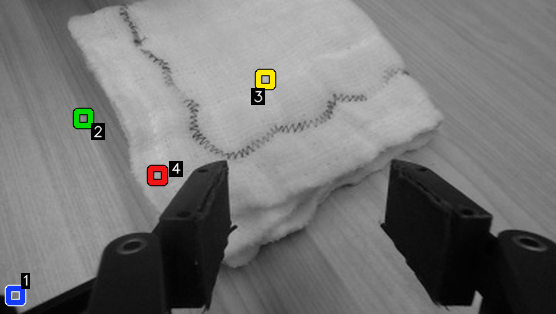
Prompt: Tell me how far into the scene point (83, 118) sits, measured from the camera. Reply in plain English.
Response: 0.157 m.

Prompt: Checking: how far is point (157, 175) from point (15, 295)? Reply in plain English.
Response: I'd say 0.068 m.

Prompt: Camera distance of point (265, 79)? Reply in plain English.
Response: I'd say 0.147 m.

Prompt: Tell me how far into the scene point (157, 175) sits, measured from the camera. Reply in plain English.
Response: Looks like 0.123 m.

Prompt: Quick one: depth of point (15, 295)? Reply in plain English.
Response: About 0.117 m.

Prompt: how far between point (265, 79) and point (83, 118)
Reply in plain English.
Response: Roughly 0.093 m in a straight line.

